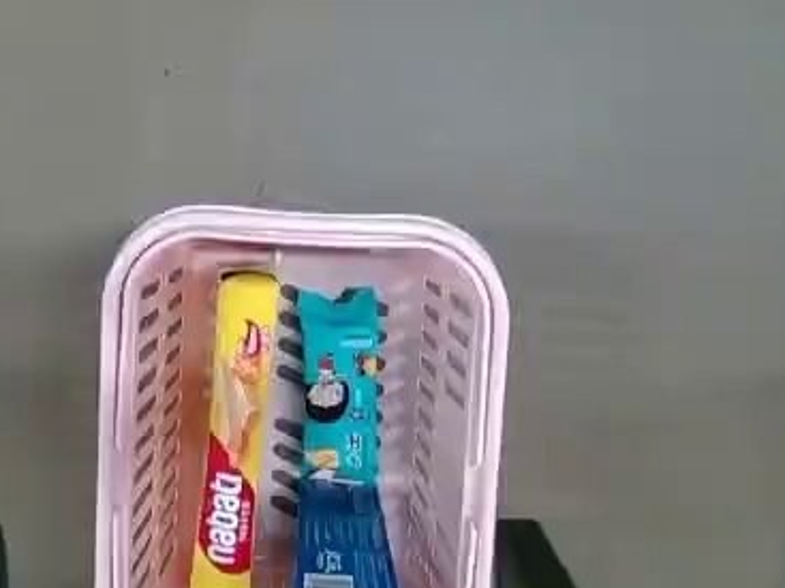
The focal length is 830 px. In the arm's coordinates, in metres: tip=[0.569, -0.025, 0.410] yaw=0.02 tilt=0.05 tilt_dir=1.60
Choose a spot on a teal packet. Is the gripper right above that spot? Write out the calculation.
Teal packet: pixel (336, 326)
Where the gripper would land: (294, 279)
Error right in the picture ≈ 0.026 m
Error up in the picture ≈ -0.027 m
Picture right, in the arm's axes = (cos(yaw), sin(yaw)) = (cos(0.02), sin(0.02)) = (1.000, 0.020)
Picture up, in the arm's axes = (-sin(yaw), cos(yaw)) = (-0.020, 1.000)
Move = error right × picture right + error up × picture up = 0.026 × (1.000, 0.020) + (-0.027) × (-0.020, 1.000) = (0.027, -0.026) m
New position = tip + move = (0.569, -0.025) + (0.027, -0.026) = (0.596, -0.051) m
Length of the move = √(0.027² + (-0.026)²) = 0.037 m
Lined up (within 0.02 m)? 0.037 ≥ 0.02, so no
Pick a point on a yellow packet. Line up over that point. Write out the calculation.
Yellow packet: pixel (247, 300)
Where the gripper would land: (294, 279)
Error right in the picture ≈ -0.025 m
Error up in the picture ≈ 0.000 m
Picture right, in the arm's axes = (cos(yaw), sin(yaw)) = (cos(0.02), sin(0.02)) = (1.000, 0.020)
Picture up, in the arm's axes = (-sin(yaw), cos(yaw)) = (-0.020, 1.000)
Move = error right × picture right + error up × picture up = -0.025 × (1.000, 0.020) + 0.000 × (-0.020, 1.000) = (-0.025, -0.001) m
New position = tip + move = (0.569, -0.025) + (-0.025, -0.001) = (0.544, -0.026) m
Length of the move = √((-0.025)² + (-0.001)²) = 0.025 m
Lined up before moving (within 0.02 m)? 0.025 ≥ 0.02, so no
